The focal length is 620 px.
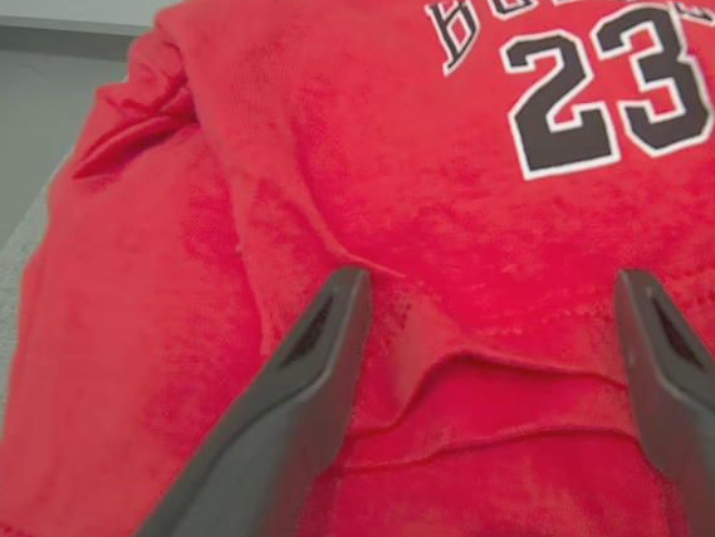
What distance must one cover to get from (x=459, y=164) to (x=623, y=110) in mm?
37

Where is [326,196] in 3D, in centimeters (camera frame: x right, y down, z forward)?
(-0.7, -1.6, 13.8)

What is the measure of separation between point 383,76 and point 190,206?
54 millimetres

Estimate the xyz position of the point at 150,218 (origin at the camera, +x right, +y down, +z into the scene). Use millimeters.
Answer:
(-47, -12, 151)

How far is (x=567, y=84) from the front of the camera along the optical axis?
0.429 feet

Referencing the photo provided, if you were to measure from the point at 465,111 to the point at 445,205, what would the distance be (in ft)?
0.08

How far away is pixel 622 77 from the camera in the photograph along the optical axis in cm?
12.7

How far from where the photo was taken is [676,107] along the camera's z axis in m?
0.12

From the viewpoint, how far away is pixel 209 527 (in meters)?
0.07

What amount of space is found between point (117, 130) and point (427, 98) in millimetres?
79

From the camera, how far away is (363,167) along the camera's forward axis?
139mm

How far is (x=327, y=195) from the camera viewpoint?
0.14 meters

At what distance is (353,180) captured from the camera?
0.452 ft

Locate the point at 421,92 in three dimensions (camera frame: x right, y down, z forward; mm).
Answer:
(15, -41, 142)

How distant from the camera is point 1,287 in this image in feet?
0.71

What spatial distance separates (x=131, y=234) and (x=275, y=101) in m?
0.04

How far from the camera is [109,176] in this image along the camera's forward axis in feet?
0.54
